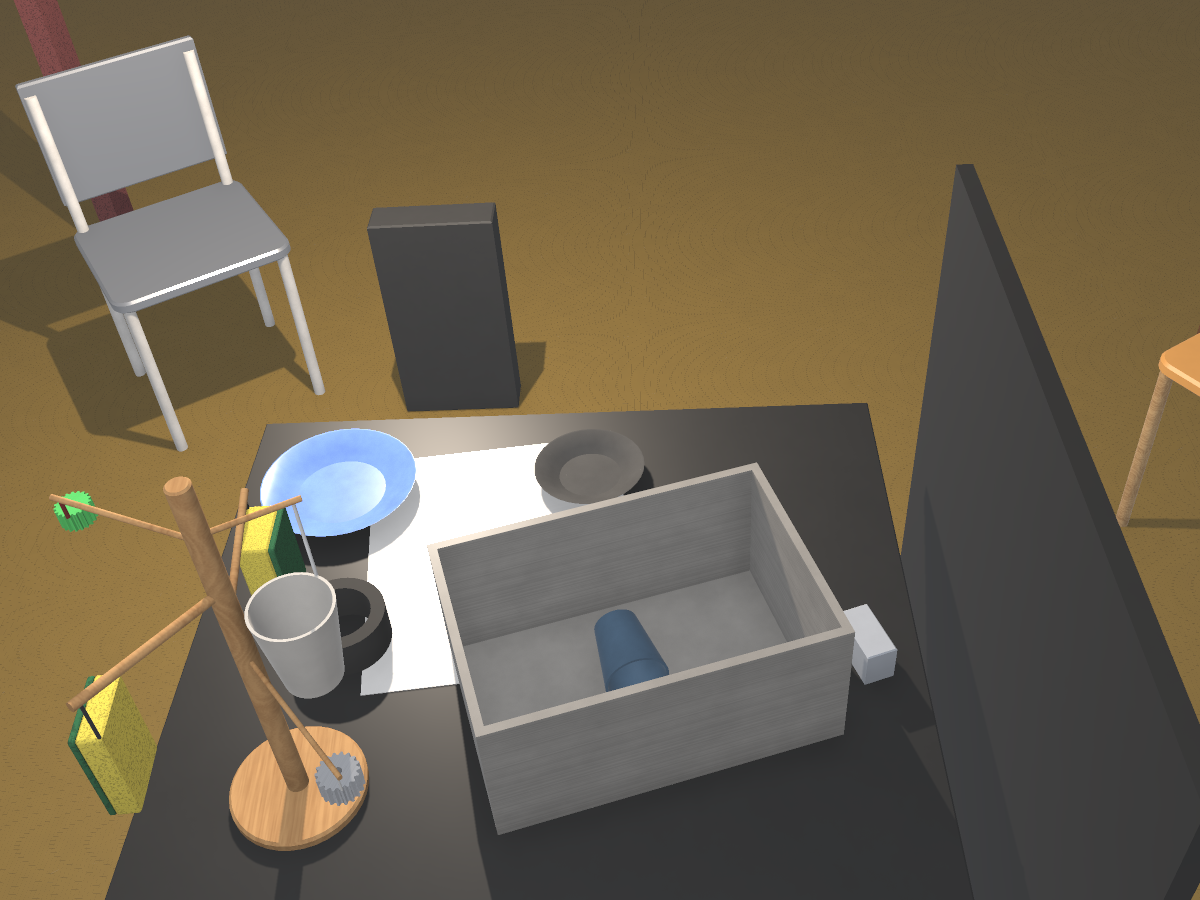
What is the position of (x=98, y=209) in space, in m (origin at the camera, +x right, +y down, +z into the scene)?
(-1.528, -0.733, 3.760)

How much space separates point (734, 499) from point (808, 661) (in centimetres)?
25.1

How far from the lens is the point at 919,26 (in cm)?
473.8

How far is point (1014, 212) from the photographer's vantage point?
12.227 feet

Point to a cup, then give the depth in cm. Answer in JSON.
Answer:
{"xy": [296, 616], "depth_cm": 115.7}

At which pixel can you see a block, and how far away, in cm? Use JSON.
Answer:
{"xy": [871, 646], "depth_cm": 134.5}

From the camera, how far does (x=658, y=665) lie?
1.364m

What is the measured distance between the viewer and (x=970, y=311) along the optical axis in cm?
143.7

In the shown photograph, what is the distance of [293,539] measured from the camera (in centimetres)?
122.7

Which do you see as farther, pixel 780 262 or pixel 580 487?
pixel 780 262

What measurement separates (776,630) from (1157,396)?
1455mm

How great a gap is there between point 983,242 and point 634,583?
0.552m

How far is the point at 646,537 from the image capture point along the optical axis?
55.40 inches

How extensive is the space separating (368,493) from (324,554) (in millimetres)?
112

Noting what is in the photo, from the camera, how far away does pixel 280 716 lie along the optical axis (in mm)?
1220

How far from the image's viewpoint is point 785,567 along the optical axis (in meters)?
1.348

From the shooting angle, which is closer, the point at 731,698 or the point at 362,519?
the point at 731,698

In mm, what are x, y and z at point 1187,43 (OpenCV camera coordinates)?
(2134, -1477, 4484)
